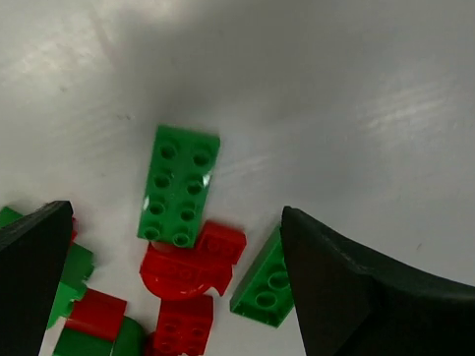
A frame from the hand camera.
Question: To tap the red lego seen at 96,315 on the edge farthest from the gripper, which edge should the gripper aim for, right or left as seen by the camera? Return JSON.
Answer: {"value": "left"}

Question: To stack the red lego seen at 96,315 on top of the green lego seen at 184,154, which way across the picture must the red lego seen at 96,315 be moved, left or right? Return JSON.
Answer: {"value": "right"}

